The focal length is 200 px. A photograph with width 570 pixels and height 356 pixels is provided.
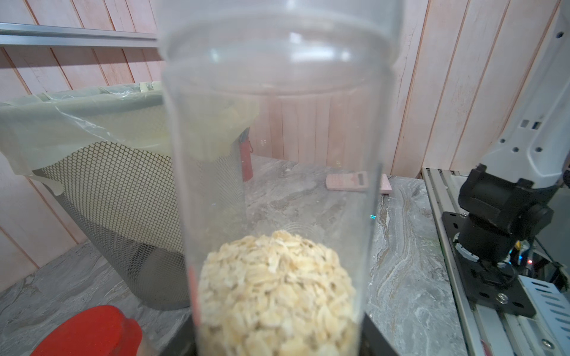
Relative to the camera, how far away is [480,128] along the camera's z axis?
0.524 metres

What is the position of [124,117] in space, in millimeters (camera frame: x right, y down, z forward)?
(-110, -43, 141)

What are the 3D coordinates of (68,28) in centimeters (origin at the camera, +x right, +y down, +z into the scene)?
(-42.5, -29.1, 40.1)

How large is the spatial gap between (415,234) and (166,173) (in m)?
0.451

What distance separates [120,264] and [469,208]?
1.580 ft

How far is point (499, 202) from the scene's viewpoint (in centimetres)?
26.9

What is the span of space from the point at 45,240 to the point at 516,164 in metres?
0.841

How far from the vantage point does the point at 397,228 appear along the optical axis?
420mm

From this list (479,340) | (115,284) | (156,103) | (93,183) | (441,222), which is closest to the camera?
(156,103)

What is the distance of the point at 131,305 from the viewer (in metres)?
0.321

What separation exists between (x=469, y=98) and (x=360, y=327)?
26.80 inches

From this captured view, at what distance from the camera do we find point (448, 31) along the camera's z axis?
0.473 m

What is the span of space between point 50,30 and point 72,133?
0.458 metres

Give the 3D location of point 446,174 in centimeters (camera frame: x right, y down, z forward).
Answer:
(47.7, -2.2, 57.1)

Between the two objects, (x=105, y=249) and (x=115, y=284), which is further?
(x=115, y=284)

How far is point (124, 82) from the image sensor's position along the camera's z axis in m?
0.527

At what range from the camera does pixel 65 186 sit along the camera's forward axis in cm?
17.1

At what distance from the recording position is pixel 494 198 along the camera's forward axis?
10.75 inches

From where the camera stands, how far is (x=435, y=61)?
50.4cm

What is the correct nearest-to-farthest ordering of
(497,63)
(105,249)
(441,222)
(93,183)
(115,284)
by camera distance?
(93,183)
(105,249)
(115,284)
(441,222)
(497,63)

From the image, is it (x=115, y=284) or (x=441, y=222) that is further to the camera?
(x=441, y=222)

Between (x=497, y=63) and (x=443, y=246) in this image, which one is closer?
(x=443, y=246)

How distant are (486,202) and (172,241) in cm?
42.5
